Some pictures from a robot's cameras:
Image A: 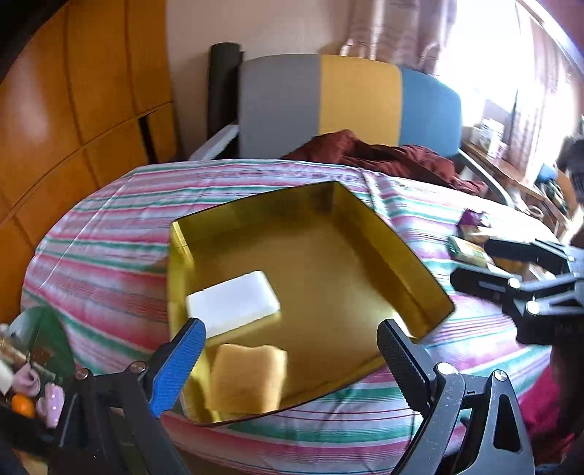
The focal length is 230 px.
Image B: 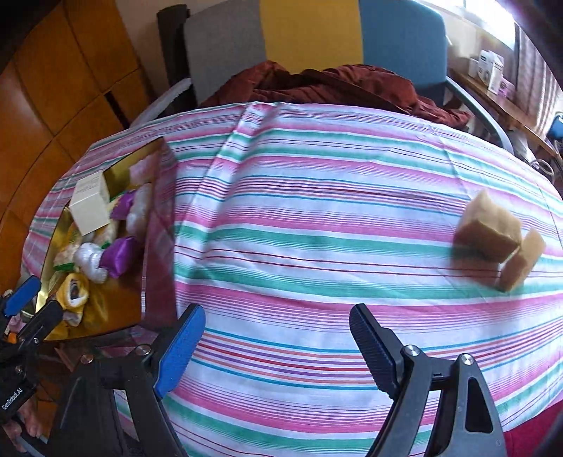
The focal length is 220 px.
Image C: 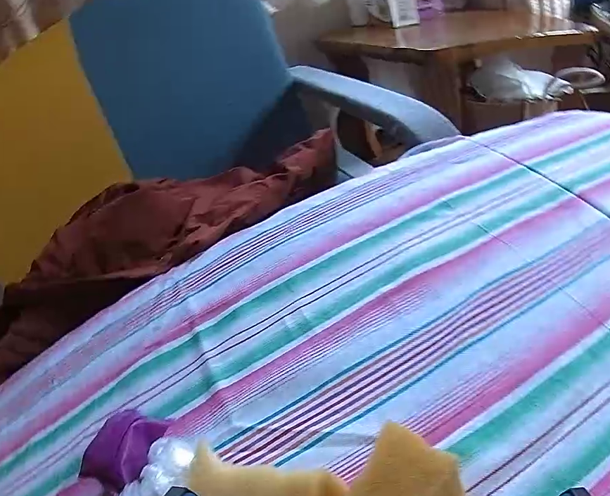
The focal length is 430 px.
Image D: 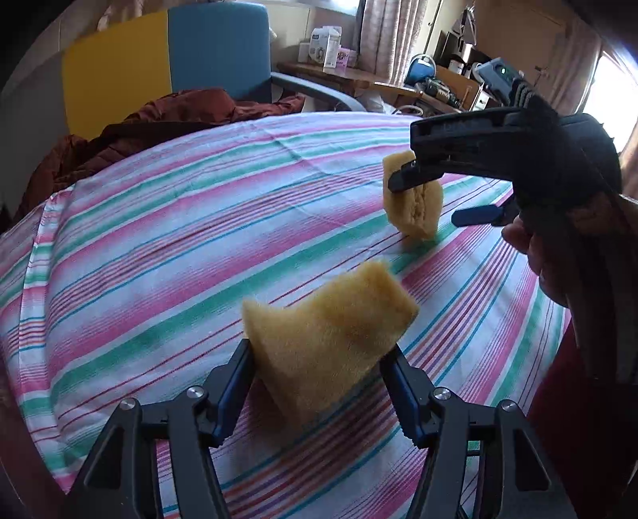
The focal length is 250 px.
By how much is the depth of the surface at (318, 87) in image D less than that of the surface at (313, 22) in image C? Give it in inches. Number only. 21.9
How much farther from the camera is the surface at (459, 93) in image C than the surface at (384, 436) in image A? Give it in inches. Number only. 25.7
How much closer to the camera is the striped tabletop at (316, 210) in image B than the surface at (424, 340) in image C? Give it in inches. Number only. 1.3
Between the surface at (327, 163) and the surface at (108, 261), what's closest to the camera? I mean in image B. surface at (108, 261)
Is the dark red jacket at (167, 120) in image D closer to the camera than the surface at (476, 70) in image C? Yep.
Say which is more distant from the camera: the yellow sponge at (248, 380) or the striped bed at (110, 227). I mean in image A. striped bed
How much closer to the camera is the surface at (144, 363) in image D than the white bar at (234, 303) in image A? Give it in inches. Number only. 4.8
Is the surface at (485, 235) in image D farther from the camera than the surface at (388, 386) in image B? Yep.
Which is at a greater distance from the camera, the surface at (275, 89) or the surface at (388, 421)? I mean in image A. surface at (275, 89)
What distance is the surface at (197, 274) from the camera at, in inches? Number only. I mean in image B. 8.1
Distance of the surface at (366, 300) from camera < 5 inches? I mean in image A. Nope.
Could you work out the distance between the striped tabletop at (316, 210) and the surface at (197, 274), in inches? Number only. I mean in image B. 5.4
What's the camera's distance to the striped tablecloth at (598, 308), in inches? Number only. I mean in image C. 9.0
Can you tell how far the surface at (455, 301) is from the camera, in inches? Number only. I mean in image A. 9.8
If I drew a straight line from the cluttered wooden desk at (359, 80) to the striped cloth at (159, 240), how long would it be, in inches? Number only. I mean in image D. 35.3
